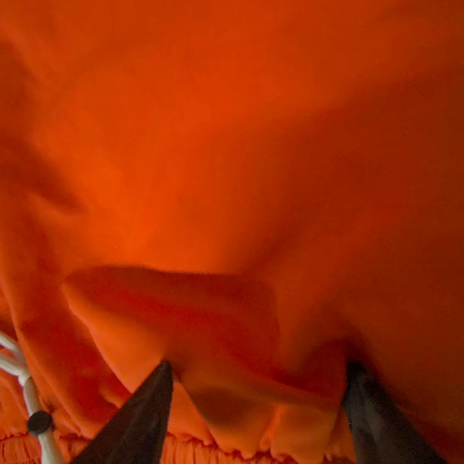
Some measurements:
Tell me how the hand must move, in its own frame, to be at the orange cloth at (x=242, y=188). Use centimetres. 0.4 cm to the left, 5.6 cm up and 2.9 cm forward.
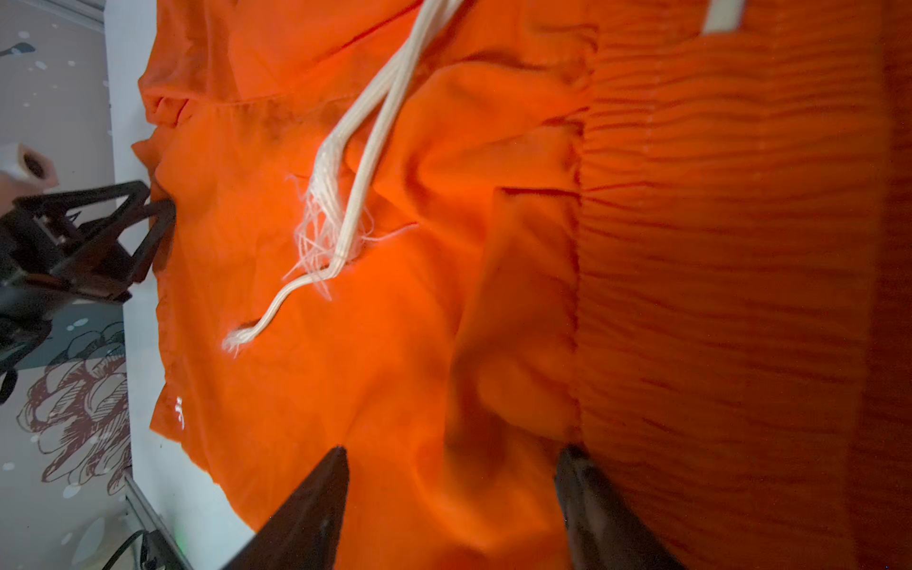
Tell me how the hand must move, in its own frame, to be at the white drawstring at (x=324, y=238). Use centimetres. 5.9 cm to the left, 3.6 cm up and 8.2 cm forward.
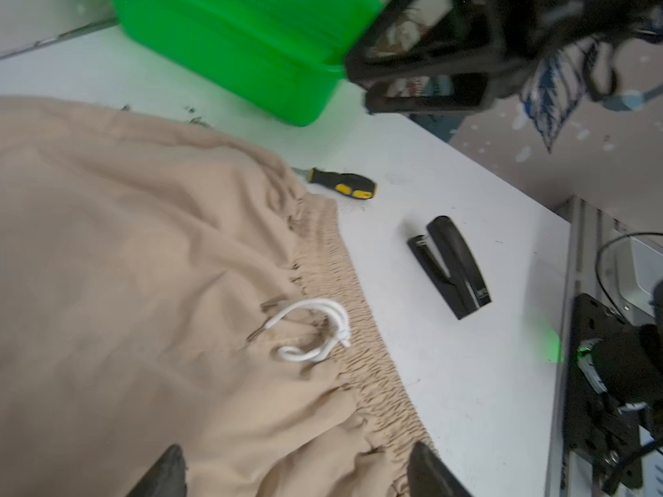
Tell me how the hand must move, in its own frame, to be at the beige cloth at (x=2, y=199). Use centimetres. 26.1 cm to the left, 1.3 cm up and 22.9 cm forward.
